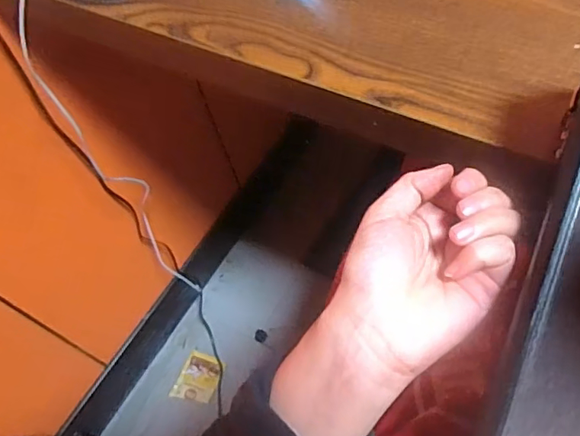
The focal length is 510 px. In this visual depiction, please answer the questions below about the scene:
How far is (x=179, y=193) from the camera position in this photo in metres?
0.917

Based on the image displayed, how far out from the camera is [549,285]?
0.694 feet

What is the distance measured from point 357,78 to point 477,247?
0.577ft

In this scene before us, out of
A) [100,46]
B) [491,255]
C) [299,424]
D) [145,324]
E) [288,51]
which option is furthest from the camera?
[145,324]

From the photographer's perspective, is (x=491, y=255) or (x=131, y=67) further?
(x=131, y=67)

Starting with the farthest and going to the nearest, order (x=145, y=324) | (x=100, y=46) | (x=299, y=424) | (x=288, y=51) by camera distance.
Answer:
(x=145, y=324)
(x=100, y=46)
(x=288, y=51)
(x=299, y=424)

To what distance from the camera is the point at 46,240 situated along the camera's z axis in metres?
0.793

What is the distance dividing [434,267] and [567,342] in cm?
6.9

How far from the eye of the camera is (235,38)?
15.77 inches

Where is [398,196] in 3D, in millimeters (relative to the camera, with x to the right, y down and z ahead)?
(56, -11, 257)

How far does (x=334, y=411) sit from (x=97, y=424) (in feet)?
2.837

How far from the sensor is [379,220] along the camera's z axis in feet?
0.813

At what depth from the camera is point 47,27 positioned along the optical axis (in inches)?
23.67

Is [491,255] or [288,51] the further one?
[288,51]

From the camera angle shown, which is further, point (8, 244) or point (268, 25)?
point (8, 244)

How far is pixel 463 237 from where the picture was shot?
23.0 centimetres

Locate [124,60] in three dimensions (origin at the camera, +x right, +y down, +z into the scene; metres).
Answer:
(-0.224, -0.217, 0.726)

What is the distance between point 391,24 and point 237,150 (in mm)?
711

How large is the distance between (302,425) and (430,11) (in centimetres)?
31.0

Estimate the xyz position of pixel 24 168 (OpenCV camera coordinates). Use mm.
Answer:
(-344, -66, 713)

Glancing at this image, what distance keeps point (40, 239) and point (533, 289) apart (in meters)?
0.734

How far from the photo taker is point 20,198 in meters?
0.725

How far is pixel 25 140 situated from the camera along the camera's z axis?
694mm
